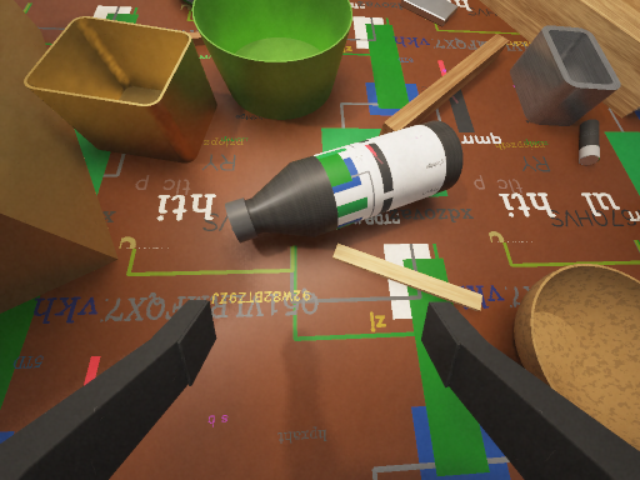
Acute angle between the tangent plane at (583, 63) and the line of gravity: 0°
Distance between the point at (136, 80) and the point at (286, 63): 16.8 centimetres
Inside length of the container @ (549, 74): 7.6 centimetres
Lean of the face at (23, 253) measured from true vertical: 0°
